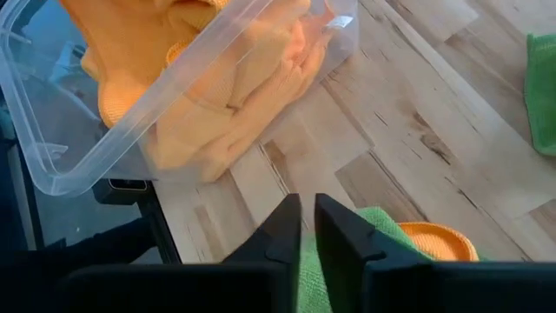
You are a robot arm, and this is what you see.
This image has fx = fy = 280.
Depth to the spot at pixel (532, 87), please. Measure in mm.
206 millimeters
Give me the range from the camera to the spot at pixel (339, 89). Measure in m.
0.270 meters
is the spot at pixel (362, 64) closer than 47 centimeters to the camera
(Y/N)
Y
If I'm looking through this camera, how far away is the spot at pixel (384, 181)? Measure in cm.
24.0 centimeters
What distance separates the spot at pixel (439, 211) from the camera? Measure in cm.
22.1 centimeters
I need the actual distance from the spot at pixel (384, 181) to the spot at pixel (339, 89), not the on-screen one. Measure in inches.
3.8 inches
